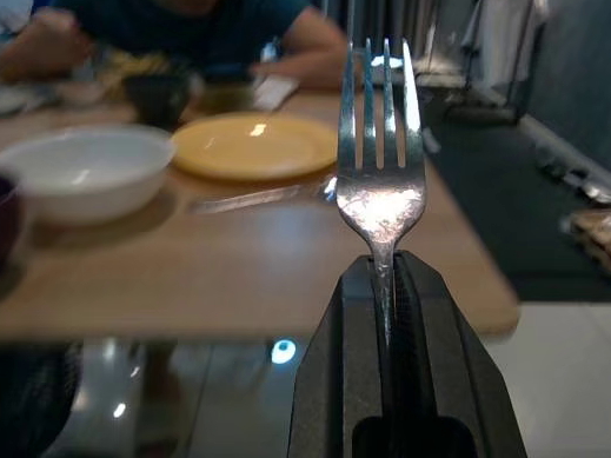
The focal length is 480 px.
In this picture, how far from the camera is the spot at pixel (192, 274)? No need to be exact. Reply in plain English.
38 cm from the camera.

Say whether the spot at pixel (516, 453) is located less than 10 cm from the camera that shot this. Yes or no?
Yes.

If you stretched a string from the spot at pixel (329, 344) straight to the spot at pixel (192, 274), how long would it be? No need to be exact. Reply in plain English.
Roughly 31 cm.

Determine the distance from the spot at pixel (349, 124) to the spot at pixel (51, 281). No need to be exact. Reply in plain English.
It's about 31 cm.

